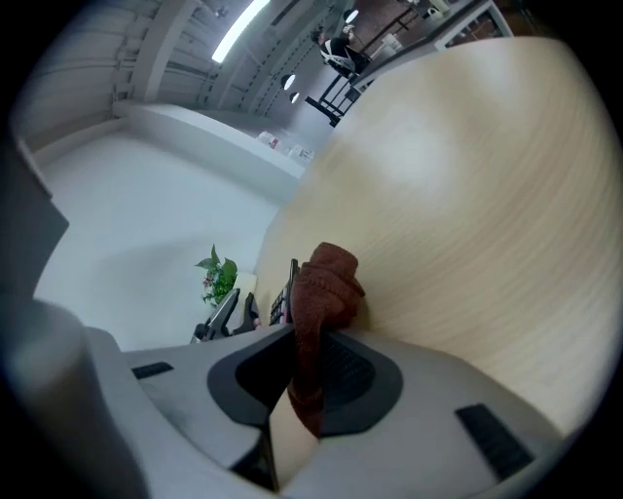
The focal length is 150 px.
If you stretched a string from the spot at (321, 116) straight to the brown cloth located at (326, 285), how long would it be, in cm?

574.6 centimetres

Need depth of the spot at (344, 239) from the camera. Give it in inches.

7.3 inches

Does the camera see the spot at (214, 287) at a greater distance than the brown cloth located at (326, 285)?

Yep

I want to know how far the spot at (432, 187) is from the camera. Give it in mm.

100 millimetres

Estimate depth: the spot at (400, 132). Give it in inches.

6.3 inches

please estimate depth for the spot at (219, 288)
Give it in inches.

16.8 inches

